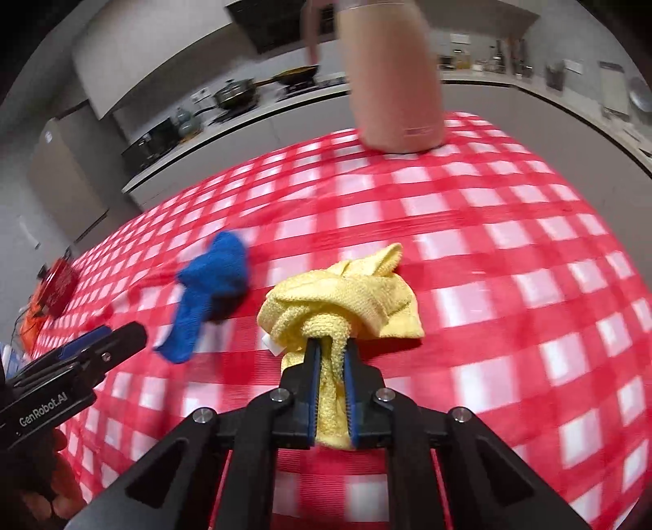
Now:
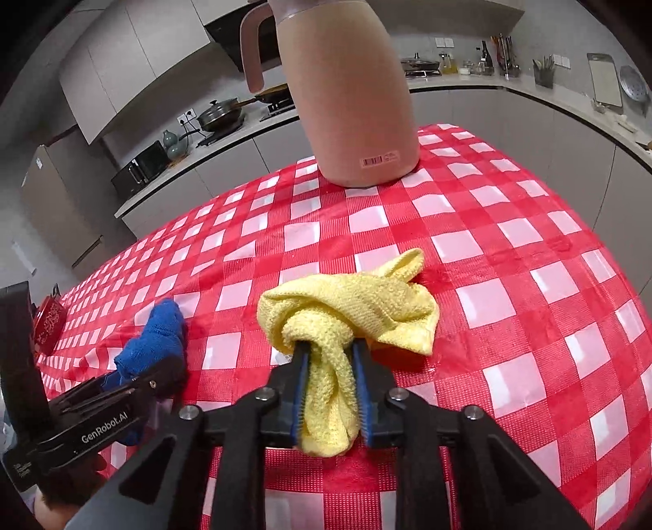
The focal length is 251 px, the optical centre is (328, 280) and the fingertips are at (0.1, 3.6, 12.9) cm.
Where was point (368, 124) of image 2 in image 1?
[411, 102]
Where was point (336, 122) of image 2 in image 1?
[385, 97]
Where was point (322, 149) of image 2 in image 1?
[369, 119]
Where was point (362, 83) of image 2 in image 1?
[408, 68]
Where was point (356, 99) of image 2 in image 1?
[403, 81]
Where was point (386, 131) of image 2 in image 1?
[423, 109]
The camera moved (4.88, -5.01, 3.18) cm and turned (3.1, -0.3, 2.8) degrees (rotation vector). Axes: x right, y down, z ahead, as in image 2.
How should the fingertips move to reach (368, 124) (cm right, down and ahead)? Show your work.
Match in image 1: (411, 102)
Lens distortion: too large to triangulate
Depth by eye: about 20.4 cm
Right of the camera: about 3.8 cm
Down from the camera: about -14.9 cm
From the fingertips = (right, down, depth) - fingertips = (3.8, -14.9, 20.4) - (0.1, 3.6, 12.9) = (3.7, -18.5, 7.5) cm
Is that point where the fingertips would close? no
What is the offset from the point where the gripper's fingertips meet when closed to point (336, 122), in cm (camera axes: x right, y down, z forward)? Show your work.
Match in image 1: (385, 97)
Lens distortion: too large to triangulate
Depth by eye: about 20.7 cm
Right of the camera: about 0.8 cm
Down from the camera: about -15.3 cm
From the fingertips = (right, down, depth) - fingertips = (0.8, -15.3, 20.7) - (0.1, 3.6, 12.9) = (0.7, -18.9, 7.8) cm
Is that point where the fingertips would close? no
